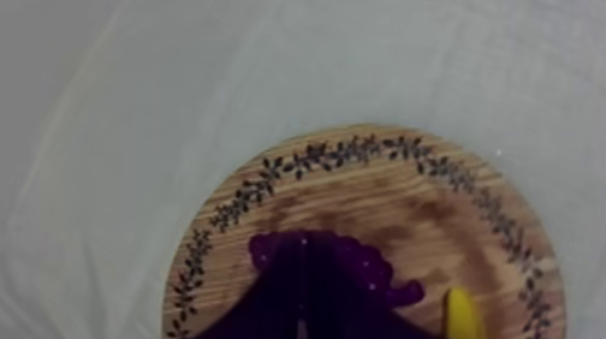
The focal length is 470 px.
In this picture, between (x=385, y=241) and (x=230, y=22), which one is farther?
(x=230, y=22)

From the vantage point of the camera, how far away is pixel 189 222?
0.406 metres

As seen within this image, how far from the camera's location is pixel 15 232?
0.459 m

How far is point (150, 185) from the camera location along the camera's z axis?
1.401 ft

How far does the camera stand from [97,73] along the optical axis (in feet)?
1.574

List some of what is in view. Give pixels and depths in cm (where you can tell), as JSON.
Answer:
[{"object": "board", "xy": [367, 183], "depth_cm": 36.5}, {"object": "grapes", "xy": [373, 269]}]

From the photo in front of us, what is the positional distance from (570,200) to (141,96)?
1.353ft

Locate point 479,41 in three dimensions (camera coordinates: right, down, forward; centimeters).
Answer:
(15.5, -11.1, 37.6)

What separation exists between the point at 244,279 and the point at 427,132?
0.189 meters

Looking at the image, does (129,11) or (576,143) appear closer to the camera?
(576,143)

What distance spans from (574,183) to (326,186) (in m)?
0.203

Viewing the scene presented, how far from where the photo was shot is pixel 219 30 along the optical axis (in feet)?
1.476

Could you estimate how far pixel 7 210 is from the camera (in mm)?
467

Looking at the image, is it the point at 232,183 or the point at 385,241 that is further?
the point at 232,183

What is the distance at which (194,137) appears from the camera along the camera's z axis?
1.401 ft

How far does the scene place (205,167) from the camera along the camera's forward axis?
41.6cm

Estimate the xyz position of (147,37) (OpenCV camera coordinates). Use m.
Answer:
(-0.169, -0.143, 0.473)

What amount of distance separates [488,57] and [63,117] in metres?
0.449
